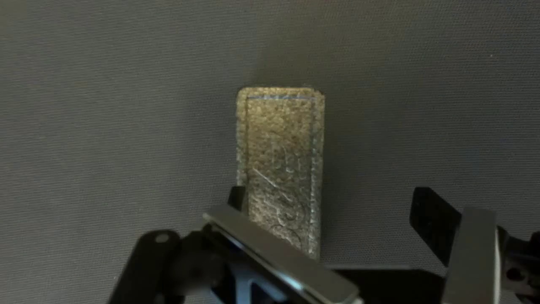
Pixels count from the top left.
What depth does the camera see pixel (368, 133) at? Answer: 19.4 centimetres
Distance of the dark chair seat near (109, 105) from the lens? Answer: 19.2 centimetres
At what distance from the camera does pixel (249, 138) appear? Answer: 17.2 centimetres
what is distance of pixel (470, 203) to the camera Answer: 20.1 centimetres
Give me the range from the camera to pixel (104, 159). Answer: 19.8 centimetres
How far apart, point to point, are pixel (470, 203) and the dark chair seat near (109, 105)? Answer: 23.8 centimetres
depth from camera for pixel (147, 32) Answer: 18.7 centimetres
